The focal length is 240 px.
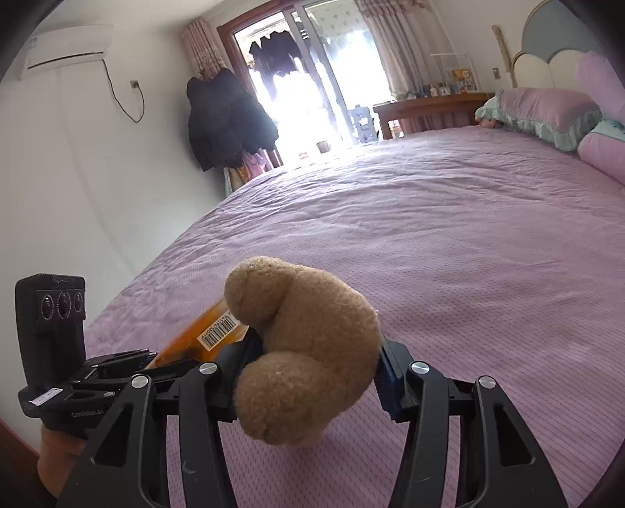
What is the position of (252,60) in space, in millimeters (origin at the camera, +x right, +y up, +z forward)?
(-710, 2426, 2045)

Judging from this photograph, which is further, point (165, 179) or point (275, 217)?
point (165, 179)

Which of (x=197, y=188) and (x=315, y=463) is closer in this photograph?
(x=315, y=463)

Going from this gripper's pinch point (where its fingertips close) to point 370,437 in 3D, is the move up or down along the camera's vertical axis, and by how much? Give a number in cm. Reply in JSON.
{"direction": "down", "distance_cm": 8.2}

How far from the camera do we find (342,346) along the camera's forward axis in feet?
0.264

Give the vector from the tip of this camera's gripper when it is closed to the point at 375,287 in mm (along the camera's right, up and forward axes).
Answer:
(69, 10, 125)

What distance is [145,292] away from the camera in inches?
18.52

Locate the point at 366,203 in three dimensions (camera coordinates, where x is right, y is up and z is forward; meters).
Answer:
(0.111, 0.120, 0.465)

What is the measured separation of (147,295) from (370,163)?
77.4 cm

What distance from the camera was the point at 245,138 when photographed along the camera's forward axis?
6.349ft

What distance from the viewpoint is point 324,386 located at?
72mm

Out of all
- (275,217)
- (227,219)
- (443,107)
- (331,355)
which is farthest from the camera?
(443,107)

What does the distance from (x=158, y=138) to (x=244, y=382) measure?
6.958ft

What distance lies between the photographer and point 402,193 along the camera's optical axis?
0.452 metres

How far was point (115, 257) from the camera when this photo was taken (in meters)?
1.138

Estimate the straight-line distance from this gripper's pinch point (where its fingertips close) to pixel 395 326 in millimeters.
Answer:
106

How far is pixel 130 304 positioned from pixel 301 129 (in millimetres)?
2564

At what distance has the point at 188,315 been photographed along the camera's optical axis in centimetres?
32.4

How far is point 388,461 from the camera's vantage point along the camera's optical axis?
0.108 m

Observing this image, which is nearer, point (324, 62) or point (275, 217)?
point (275, 217)

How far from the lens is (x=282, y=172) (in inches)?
46.62

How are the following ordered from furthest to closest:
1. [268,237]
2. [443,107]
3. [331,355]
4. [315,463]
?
[443,107]
[268,237]
[315,463]
[331,355]

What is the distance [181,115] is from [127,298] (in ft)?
6.538

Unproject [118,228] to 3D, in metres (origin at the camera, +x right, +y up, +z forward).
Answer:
(-1.248, 0.218, 1.170)

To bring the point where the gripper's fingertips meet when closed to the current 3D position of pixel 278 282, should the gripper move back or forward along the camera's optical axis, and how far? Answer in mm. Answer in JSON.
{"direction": "back", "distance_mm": 34}

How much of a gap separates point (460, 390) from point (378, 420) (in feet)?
0.316

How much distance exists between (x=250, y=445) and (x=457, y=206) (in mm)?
430
